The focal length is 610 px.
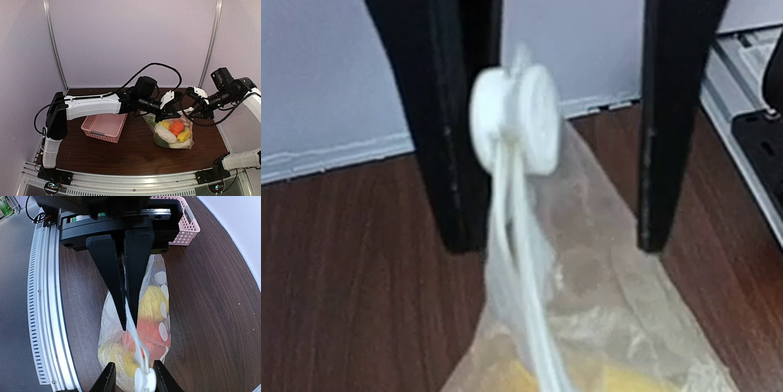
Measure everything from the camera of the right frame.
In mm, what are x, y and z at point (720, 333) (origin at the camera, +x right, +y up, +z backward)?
(121, -86, -356)

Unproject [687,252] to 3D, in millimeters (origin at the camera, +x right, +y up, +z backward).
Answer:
(112, -39, -402)

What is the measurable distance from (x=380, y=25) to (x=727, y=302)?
1.103 feet

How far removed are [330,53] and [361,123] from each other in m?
0.081

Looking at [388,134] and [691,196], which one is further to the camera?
[388,134]

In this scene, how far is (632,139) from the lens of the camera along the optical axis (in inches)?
19.07

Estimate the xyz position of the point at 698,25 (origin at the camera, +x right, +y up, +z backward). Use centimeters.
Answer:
(2.5, 2.3, -8.0)

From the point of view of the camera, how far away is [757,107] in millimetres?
486

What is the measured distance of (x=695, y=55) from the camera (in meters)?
0.082

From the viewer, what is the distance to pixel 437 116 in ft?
0.292

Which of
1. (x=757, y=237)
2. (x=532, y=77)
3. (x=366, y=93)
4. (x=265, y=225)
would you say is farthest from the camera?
(x=366, y=93)

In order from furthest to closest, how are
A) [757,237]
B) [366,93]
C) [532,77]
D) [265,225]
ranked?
1. [366,93]
2. [265,225]
3. [757,237]
4. [532,77]

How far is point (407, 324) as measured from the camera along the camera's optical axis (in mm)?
396

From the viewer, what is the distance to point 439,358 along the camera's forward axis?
374mm

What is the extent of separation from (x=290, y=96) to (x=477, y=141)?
1.604ft

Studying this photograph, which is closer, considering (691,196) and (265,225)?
(691,196)

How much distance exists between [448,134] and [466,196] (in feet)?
0.039

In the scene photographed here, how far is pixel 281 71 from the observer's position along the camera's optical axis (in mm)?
501

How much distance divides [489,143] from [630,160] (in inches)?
15.54

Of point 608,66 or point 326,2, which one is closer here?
point 326,2

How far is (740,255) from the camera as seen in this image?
39.1 cm

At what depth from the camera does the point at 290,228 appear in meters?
0.469
